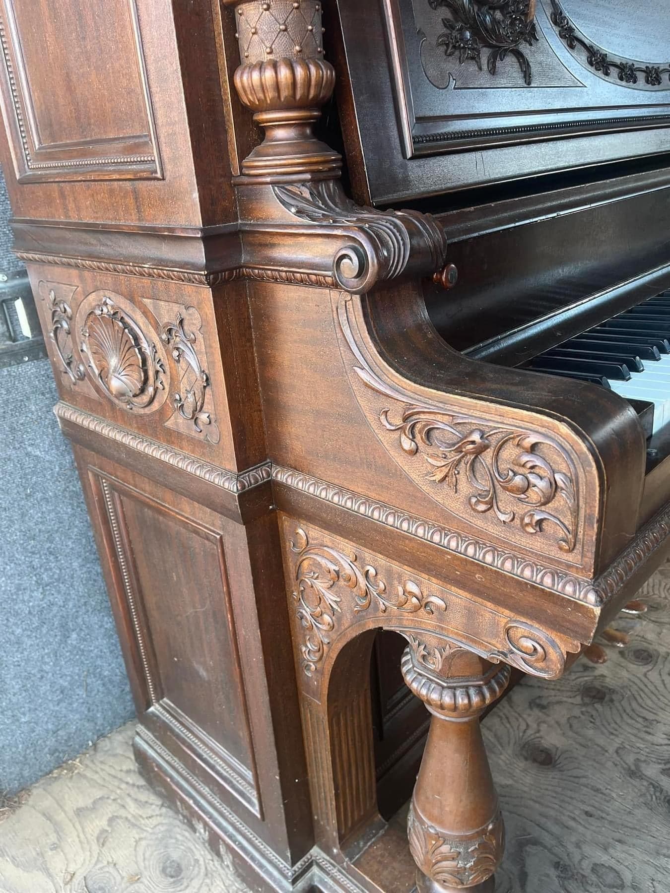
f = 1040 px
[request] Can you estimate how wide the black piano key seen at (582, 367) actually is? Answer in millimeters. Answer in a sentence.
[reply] For the black piano key seen at (582, 367), the width is 11 millimeters.
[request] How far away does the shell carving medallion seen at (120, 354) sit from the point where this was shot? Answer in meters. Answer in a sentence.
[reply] The depth of the shell carving medallion seen at (120, 354) is 1.023 meters.
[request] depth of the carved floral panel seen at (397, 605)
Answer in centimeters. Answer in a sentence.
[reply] The camera is separated from the carved floral panel seen at (397, 605) by 90.8 centimeters.
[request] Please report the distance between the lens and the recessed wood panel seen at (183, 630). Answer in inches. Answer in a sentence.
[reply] The distance from the camera to the recessed wood panel seen at (183, 630) is 46.0 inches.
